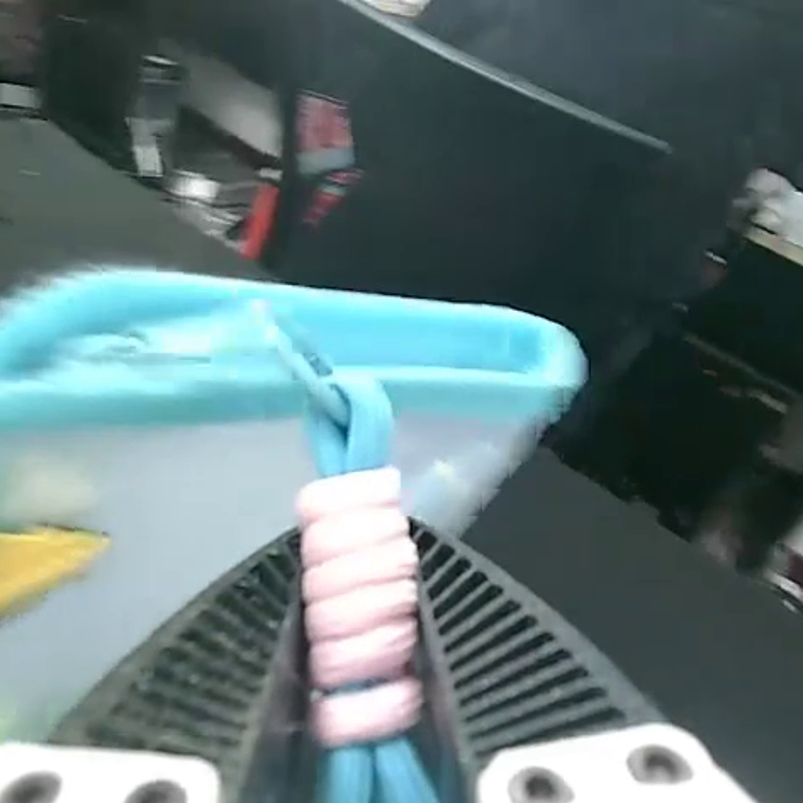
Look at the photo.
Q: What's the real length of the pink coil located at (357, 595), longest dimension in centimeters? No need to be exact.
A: Approximately 4 cm.
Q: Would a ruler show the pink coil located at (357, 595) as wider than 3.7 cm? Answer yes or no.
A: No.
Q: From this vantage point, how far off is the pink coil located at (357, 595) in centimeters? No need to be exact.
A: Approximately 11 cm.
